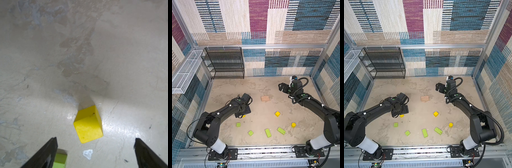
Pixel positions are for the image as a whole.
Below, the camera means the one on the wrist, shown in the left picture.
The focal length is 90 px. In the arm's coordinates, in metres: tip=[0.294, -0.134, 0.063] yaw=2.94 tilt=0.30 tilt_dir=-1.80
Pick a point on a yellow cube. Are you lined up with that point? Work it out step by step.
Yellow cube: pixel (88, 125)
Spot straight below the gripper: (94, 122)
Error right in the image ≈ -0.009 m
Error up in the image ≈ -0.003 m
Image right, in the arm's axes = (cos(yaw), sin(yaw)) = (cos(2.94), sin(2.94)) = (-0.980, 0.200)
Image up, in the arm's axes = (-sin(yaw), cos(yaw)) = (-0.200, -0.980)
Move = error right × image right + error up × image up = -0.009 × (-0.980, 0.200) + (-0.003) × (-0.200, -0.980) = (0.009, 0.001) m
New position = tip + move = (0.294, -0.134) + (0.009, 0.001) = (0.303, -0.133) m
Distance to move = √(0.009² + 0.001²) = 0.009 m
Lined up (within 0.02 m)? 0.009 < 0.02, so yes
